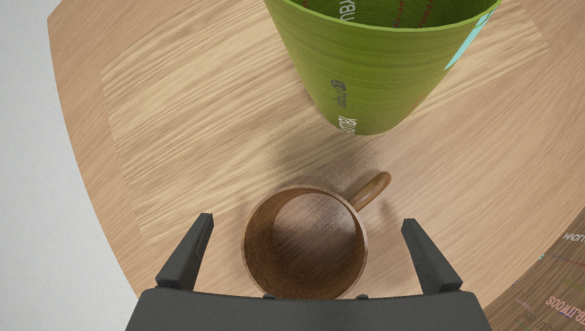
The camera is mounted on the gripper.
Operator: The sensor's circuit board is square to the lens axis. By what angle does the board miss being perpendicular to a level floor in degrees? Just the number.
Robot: 78
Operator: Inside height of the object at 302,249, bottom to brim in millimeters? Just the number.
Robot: 62
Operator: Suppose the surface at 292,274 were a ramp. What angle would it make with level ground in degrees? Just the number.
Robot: 83
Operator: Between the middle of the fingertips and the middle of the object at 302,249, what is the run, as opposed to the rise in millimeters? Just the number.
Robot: 20
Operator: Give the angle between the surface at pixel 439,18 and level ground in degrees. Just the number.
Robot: 89
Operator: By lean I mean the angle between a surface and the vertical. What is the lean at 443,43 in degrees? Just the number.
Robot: 0
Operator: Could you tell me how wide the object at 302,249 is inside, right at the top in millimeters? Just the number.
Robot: 78
